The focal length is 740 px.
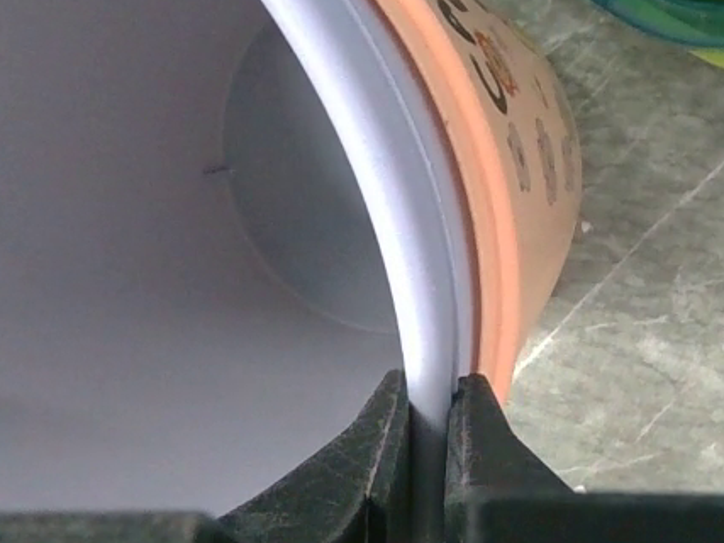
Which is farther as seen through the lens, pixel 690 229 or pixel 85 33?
pixel 690 229

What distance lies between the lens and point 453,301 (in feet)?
0.413

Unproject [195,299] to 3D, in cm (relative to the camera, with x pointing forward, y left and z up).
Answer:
(32.5, 6.9, -1.2)

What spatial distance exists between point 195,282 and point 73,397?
0.068 m

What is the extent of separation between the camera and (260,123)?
0.344 meters

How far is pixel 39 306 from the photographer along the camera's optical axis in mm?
298

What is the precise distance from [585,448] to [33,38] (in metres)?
0.340

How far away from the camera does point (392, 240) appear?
12.1 centimetres

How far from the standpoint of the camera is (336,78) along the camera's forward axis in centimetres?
12.0

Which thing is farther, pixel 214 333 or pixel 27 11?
pixel 214 333

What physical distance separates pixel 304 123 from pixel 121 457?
163mm

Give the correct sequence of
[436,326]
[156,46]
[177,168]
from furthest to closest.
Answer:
[177,168], [156,46], [436,326]

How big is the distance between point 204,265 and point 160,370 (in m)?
0.052

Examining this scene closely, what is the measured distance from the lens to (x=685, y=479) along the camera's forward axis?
0.397 m

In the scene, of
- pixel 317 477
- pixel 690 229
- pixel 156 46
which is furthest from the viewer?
pixel 690 229

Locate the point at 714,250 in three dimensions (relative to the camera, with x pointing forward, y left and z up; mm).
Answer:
(371, -188, 12)

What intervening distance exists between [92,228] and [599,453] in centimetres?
29.5

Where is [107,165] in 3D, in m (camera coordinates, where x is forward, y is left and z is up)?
(0.311, 0.099, 0.042)

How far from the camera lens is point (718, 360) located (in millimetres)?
379

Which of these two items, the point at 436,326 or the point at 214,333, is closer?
the point at 436,326

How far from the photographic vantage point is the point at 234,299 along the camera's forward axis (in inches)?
13.11

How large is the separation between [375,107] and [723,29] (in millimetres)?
216

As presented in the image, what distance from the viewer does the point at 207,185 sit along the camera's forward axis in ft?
1.115
